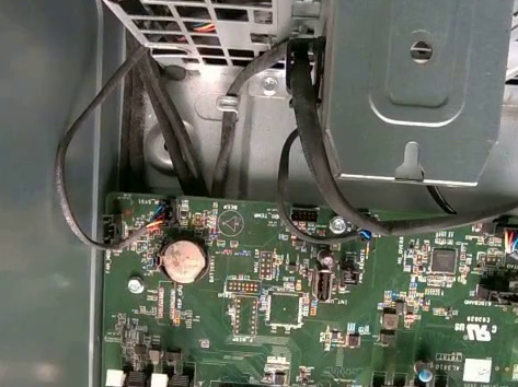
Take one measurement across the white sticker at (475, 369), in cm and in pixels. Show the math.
Actual span ≈ 1.3 cm
Edges: (464, 369), (490, 371)
Span in the image = √((490 - 464)² + (371 - 369)²) = 26 px
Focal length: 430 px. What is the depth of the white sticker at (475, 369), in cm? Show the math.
Depth = focal length × actual span / span in the image = 430 × 1.3 / 26 = 21.5 cm
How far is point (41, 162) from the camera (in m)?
0.154
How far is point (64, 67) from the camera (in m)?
0.165
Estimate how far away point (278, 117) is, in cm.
21.4
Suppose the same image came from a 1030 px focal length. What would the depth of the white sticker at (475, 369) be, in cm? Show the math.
Depth = focal length × actual span / span in the image = 1030 × 1.3 / 26 = 51.5 cm
